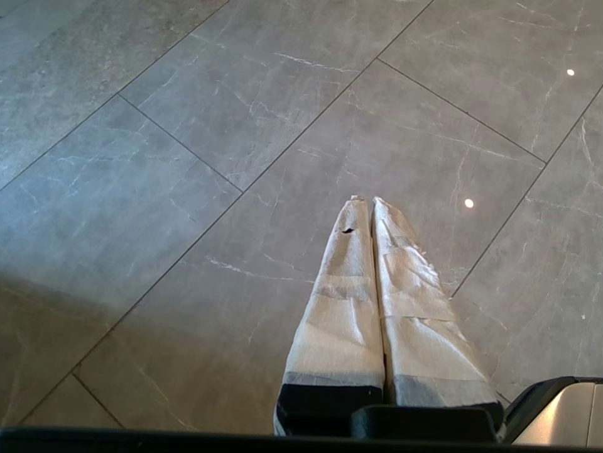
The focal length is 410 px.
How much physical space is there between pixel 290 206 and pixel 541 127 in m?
0.524

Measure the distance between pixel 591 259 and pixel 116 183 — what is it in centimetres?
88.2

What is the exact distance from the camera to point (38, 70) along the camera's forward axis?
36.71 inches

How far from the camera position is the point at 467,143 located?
78.2 cm

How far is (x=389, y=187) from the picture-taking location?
2.497 ft

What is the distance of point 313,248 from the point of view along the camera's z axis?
28.72 inches

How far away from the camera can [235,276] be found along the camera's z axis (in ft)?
2.356

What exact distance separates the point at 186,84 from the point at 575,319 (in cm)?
86.8

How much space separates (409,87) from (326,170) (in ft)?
0.855

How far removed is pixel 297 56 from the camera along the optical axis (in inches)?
35.26

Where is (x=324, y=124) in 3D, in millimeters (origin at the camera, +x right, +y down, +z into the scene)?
(47, -205, 825)

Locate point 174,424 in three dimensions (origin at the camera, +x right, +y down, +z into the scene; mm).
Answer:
(-194, 304, 636)

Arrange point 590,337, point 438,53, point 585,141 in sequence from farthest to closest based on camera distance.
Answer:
point 438,53
point 585,141
point 590,337

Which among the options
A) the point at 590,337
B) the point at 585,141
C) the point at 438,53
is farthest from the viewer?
the point at 438,53

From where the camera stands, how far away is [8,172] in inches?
32.93

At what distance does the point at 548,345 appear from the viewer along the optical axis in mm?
632

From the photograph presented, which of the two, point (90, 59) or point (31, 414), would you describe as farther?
point (90, 59)

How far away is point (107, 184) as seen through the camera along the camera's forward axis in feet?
2.647

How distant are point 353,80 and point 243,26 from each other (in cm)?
29.3

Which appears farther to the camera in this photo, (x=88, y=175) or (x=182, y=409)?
(x=88, y=175)

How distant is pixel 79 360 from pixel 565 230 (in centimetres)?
86.5

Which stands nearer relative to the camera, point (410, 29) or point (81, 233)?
point (81, 233)

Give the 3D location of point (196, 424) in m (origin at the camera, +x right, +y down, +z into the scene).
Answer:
(-0.161, 0.305, 0.636)
